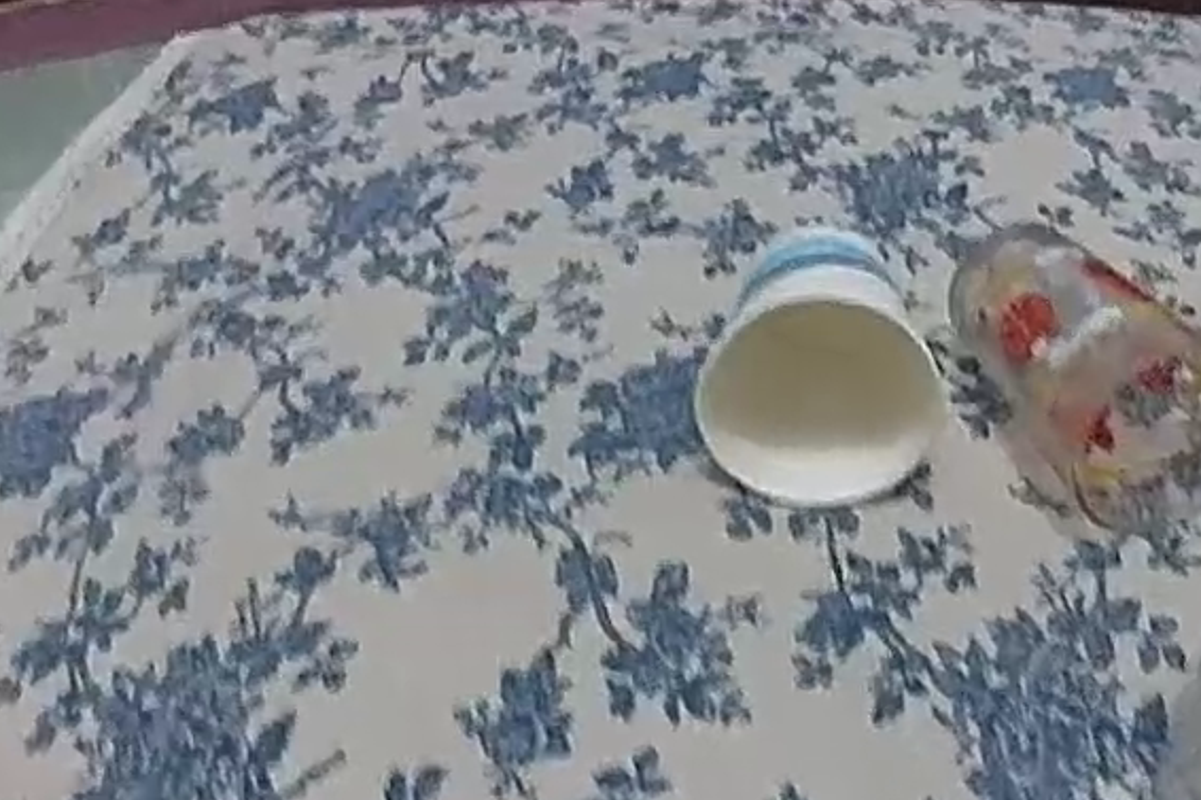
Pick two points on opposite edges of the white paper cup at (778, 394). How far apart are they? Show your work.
Real size ≈ 7.2 cm
Opposite edges: (698, 435), (914, 326)
Size in the image = √((914 - 698)² + (435 - 326)²) = 242 px
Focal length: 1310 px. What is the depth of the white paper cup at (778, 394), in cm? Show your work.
Distance = focal length · real size / size in the image = 1310 · 7.2 / 242 = 39.0 cm
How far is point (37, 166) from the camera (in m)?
0.62
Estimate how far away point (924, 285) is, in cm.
49.9
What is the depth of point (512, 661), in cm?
35.0
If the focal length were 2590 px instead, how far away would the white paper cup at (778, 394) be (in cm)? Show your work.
Distance = focal length · real size / size in the image = 2590 · 7.2 / 242 = 77.1 cm
